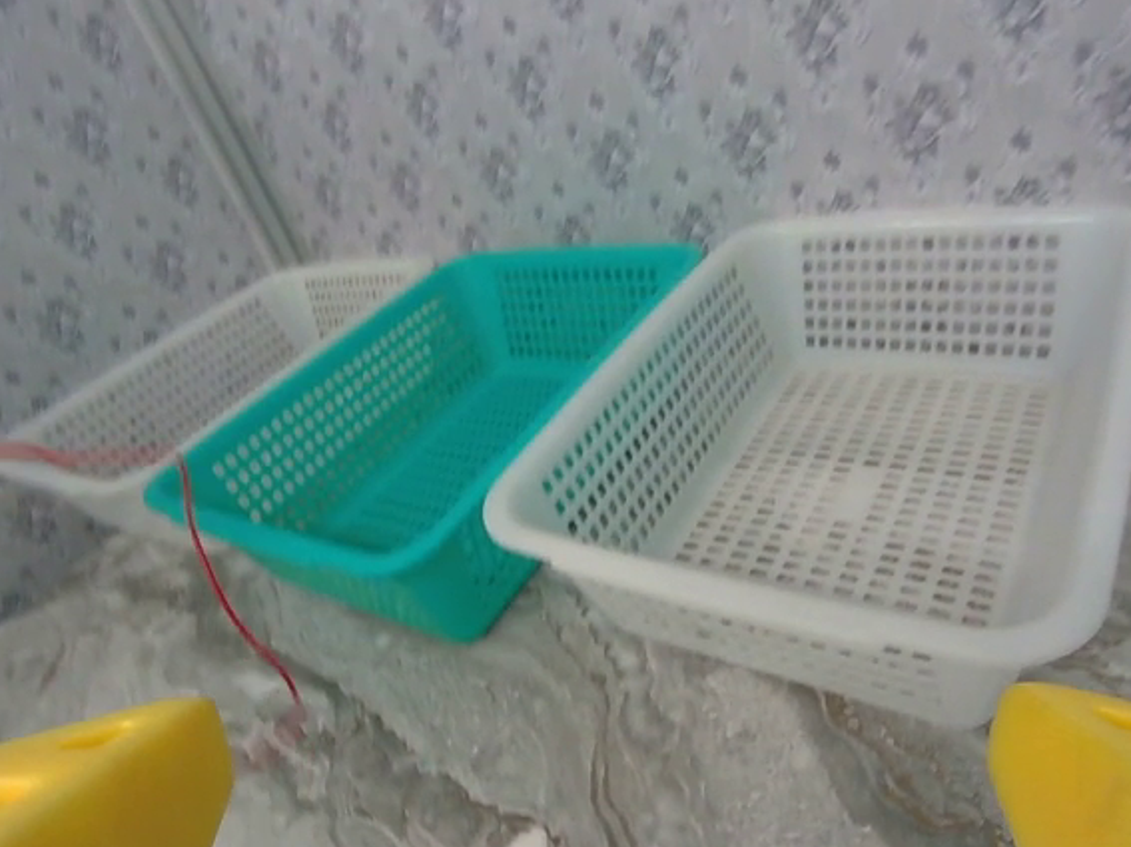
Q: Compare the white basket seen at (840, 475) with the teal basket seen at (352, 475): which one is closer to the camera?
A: The white basket.
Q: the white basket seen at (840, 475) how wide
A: Roughly 263 mm.
